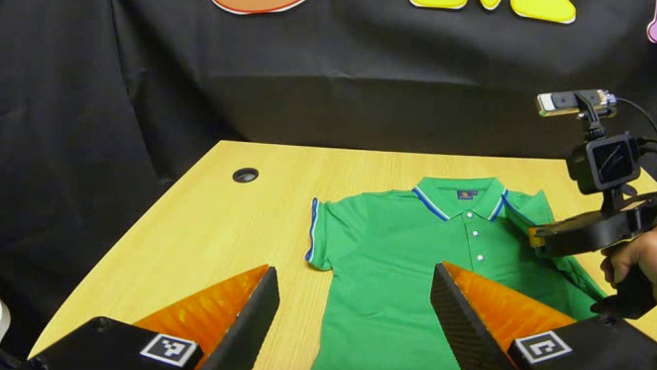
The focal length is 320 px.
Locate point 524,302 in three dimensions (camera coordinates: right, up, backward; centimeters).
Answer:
(7.4, -5.5, -9.9)

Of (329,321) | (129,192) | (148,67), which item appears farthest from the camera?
(129,192)

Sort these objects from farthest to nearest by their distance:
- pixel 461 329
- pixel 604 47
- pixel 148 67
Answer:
pixel 148 67 > pixel 604 47 > pixel 461 329

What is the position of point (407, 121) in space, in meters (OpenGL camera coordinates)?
(0.163, 0.147, -0.625)

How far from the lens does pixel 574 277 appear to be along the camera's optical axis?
31.9cm

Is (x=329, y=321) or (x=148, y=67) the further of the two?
(x=148, y=67)

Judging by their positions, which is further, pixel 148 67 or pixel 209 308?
pixel 148 67

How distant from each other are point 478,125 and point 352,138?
275mm

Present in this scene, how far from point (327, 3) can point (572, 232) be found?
56.5cm

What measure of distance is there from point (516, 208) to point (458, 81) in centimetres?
29.0

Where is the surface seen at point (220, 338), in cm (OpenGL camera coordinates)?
(-3.7, -6.0, -9.1)

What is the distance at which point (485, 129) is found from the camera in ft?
1.97

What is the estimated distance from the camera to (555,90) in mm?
487

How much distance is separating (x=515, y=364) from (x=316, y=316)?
31.4cm

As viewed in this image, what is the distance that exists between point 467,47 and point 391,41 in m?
0.14

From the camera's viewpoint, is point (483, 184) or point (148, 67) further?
point (148, 67)

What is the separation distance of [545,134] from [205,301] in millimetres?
718

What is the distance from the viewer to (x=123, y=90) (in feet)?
2.03

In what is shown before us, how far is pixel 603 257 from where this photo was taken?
0.34 m

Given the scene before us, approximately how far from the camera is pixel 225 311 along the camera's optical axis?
0.11 m

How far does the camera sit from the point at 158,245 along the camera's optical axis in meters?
0.44

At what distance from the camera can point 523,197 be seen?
1.616ft

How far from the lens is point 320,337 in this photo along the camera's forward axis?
0.32 metres
